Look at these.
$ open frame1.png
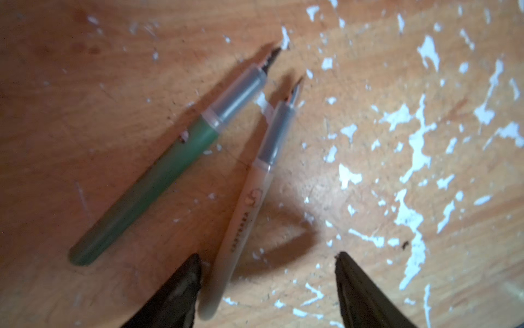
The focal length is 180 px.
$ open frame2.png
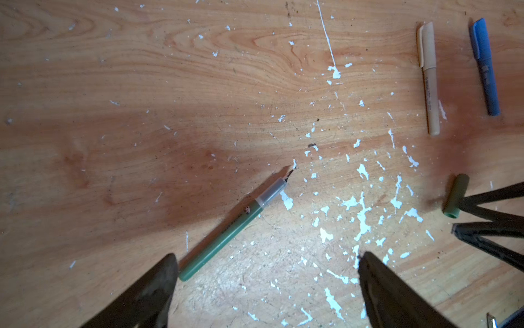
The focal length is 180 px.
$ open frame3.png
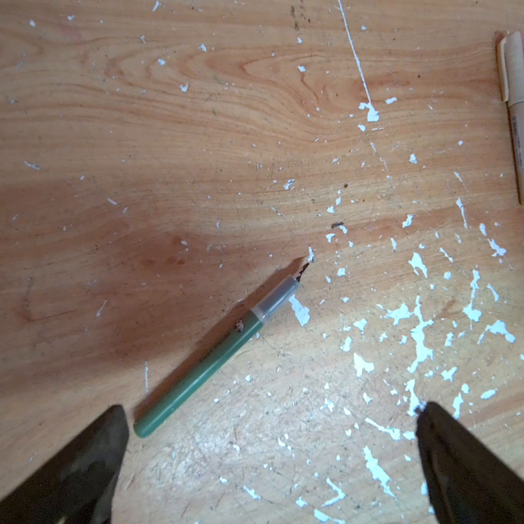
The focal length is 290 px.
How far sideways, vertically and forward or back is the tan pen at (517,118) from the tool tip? Right: 21.1 centimeters, up: 7.0 centimeters, forward: 20.3 centimeters
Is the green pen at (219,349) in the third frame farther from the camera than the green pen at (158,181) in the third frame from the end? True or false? True
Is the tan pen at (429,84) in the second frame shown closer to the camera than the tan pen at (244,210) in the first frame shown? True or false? False
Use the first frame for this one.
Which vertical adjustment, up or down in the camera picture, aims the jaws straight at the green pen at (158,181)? Up
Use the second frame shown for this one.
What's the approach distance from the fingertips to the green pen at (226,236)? About 4.7 centimeters
